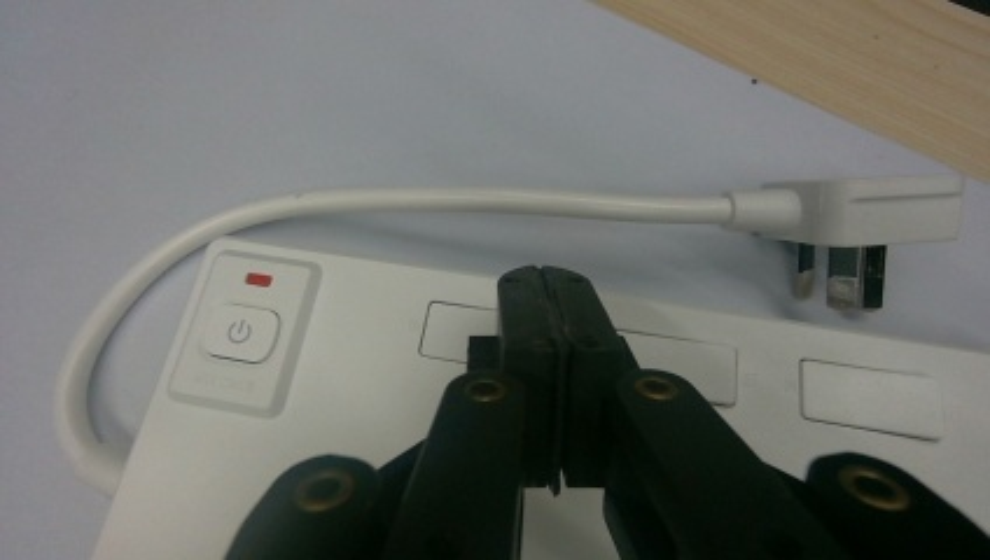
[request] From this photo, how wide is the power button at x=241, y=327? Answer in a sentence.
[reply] The width of the power button at x=241, y=327 is 1.8 cm.
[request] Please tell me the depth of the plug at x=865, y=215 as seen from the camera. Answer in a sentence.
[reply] The depth of the plug at x=865, y=215 is 11.8 cm.
